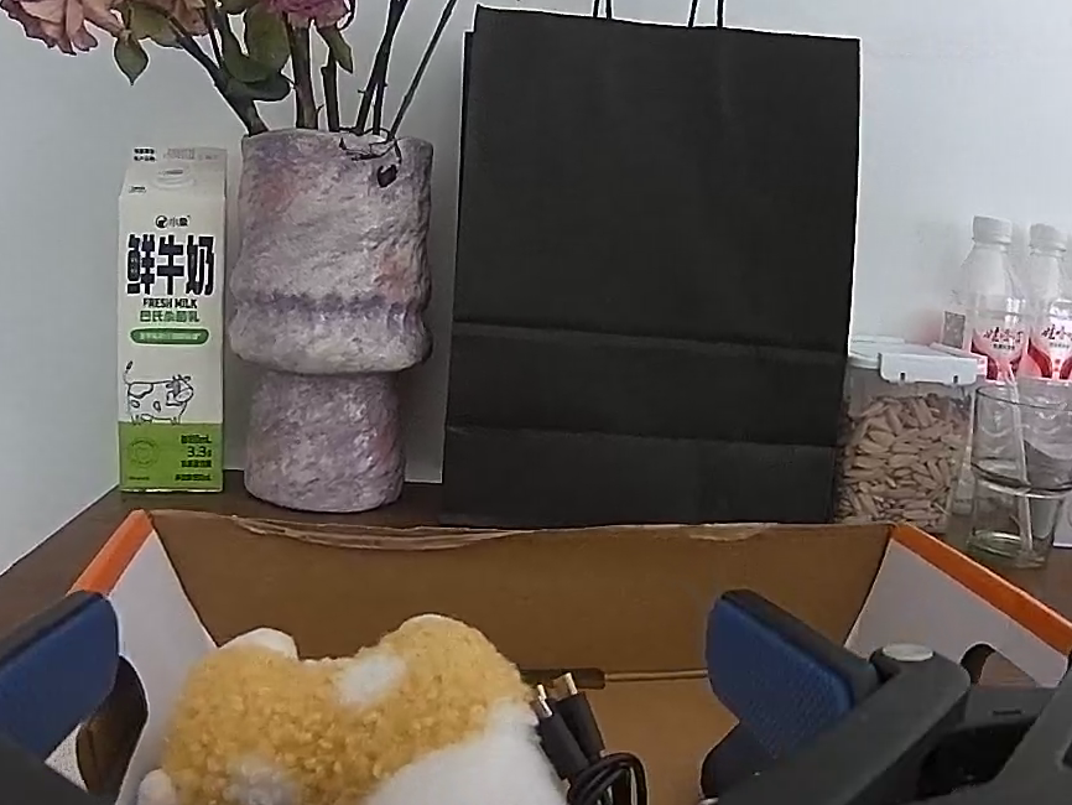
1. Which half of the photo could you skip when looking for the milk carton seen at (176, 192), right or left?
right
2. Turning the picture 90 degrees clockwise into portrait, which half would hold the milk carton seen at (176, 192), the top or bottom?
top
